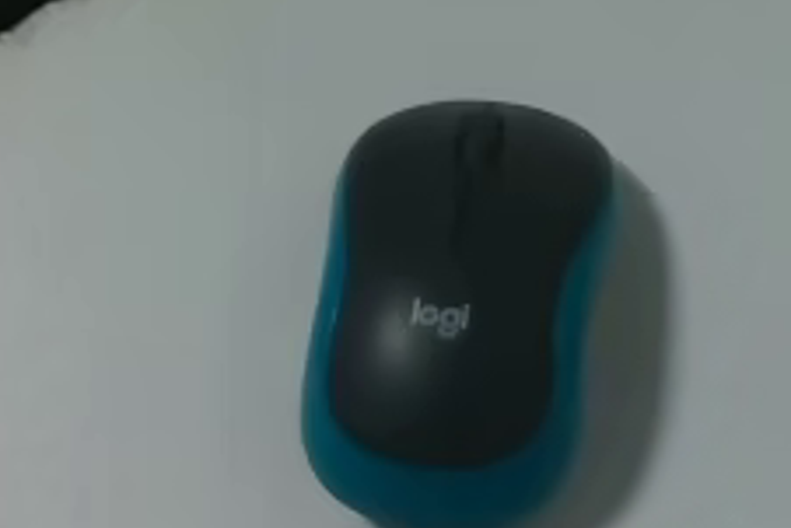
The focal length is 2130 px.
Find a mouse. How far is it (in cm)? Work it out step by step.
Location: (474, 222)
Edges: (321, 295), (583, 339)
Size in the image = sqrt((583 - 321)^2 + (339 - 295)^2) = 266 px
Actual size ≈ 5.1 cm
Distance from the camera = focal length * actual size / size in the image = 2130 * 5.1 / 266 = 40.8 cm
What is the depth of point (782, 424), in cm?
42.7
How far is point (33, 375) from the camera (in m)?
0.439
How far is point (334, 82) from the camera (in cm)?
47.6
